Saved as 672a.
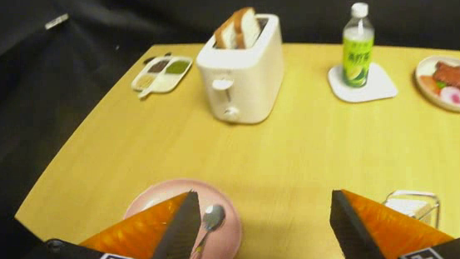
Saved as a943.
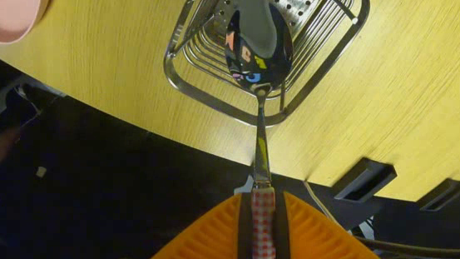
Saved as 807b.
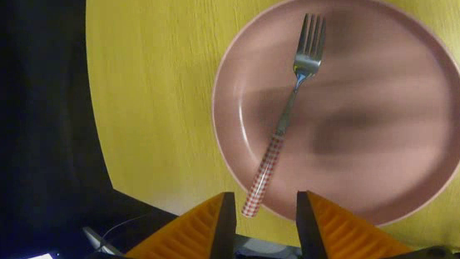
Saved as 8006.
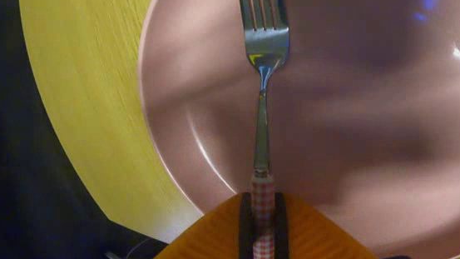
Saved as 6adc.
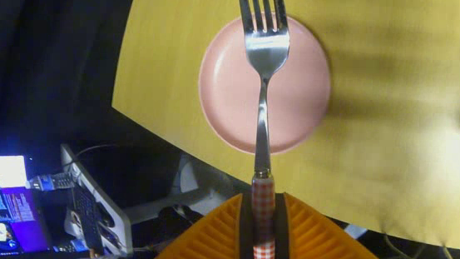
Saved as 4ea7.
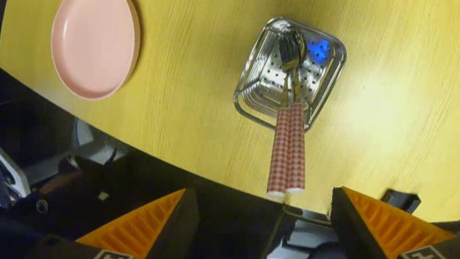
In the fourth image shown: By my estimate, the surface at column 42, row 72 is 320 mm from the camera.
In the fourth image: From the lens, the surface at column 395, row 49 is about 93 mm away.
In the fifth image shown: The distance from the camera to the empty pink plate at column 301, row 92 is 331 mm.
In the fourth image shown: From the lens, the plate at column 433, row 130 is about 95 mm away.
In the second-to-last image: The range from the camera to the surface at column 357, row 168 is 303 mm.
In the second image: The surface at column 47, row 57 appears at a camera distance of 277 mm.
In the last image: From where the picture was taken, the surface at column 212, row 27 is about 315 mm away.
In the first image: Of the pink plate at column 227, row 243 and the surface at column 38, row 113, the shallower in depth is the pink plate at column 227, row 243.
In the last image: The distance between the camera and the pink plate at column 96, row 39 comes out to 382 mm.
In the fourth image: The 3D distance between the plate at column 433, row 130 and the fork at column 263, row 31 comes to 94 mm.
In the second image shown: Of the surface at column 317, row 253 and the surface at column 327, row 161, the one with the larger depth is the surface at column 327, row 161.
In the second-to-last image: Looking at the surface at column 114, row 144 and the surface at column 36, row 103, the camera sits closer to the surface at column 36, row 103.
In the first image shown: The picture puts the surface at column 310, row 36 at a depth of 713 mm.
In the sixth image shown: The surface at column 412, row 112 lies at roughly 267 mm from the camera.
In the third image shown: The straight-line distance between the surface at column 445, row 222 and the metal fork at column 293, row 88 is 198 mm.
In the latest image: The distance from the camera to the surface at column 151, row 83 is 373 mm.
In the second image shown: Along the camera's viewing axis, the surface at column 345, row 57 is 205 mm out.
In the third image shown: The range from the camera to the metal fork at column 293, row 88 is 218 mm.
